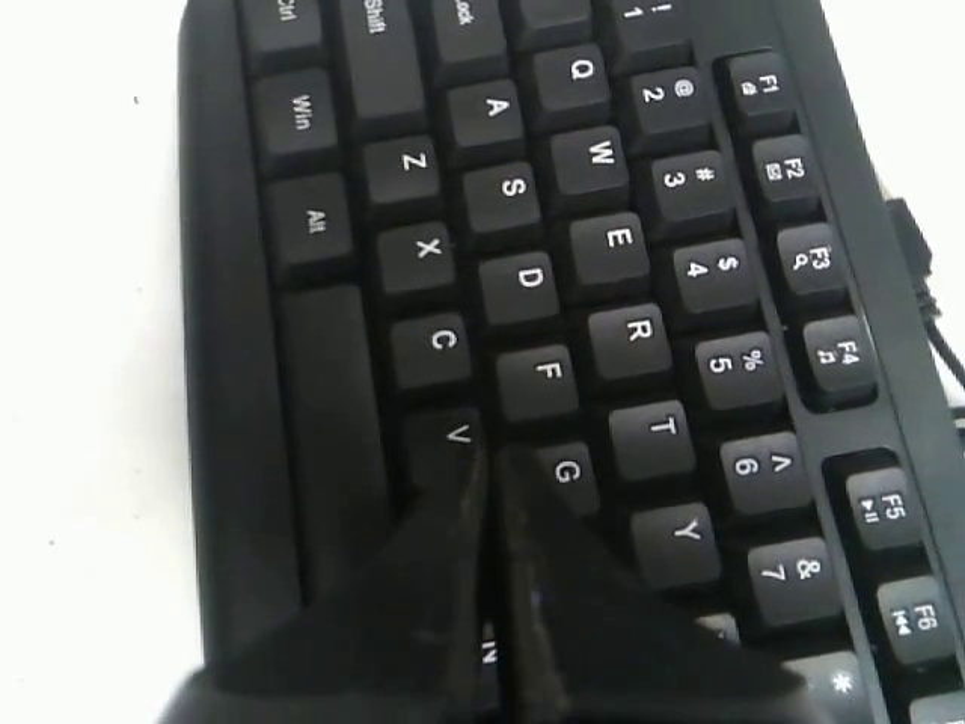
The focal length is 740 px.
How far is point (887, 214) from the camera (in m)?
0.15
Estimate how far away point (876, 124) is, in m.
0.18
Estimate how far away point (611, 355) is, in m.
0.14
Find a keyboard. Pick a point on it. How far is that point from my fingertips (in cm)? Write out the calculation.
Where the fingertips would meet: pixel (491, 540), depth ≈ 12.0 cm
Keyboard: pixel (581, 230), depth ≈ 14.6 cm
Forward = object depth - fingertip depth = 14.6 - 12.0 = 2.6 cm
Right of the fingertips ≈ 1.8 cm
Down from the fingertips ≈ -5.4 cm
Distance = √(forward² + right² + down²) = √(2.6² + 1.8² + (-5.4)²) = 6.3 cm
